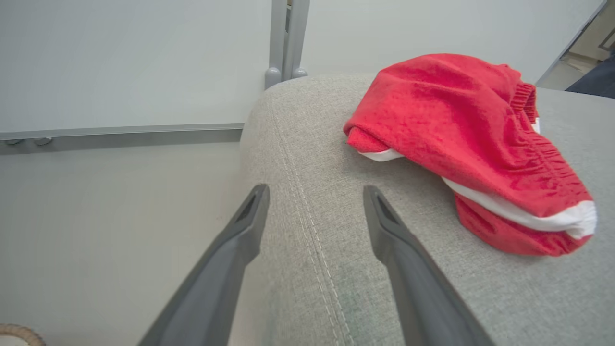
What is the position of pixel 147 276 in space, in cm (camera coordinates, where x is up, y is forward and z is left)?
(-19.3, 43.0, 29.6)

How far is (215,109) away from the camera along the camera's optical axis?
0.609m

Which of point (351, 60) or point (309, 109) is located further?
point (351, 60)

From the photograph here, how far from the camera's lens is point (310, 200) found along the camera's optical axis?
196 millimetres

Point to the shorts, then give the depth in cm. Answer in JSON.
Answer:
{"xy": [446, 124], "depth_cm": 16.0}

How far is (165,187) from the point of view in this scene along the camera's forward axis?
0.565 m

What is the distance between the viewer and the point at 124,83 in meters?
0.505

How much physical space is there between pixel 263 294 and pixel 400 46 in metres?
0.676

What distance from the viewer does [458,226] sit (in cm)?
16.6

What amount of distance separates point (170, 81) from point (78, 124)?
9.68 inches

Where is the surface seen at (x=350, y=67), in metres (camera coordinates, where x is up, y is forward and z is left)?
(0.280, 0.633, -0.116)

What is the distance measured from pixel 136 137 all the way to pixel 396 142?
29.20 inches

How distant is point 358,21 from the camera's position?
55.0 centimetres

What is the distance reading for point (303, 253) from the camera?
0.176 meters

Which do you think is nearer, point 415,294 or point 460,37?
point 415,294

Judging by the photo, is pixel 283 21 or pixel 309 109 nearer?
pixel 309 109

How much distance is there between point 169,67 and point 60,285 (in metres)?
0.464

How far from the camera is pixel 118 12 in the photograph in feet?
1.359
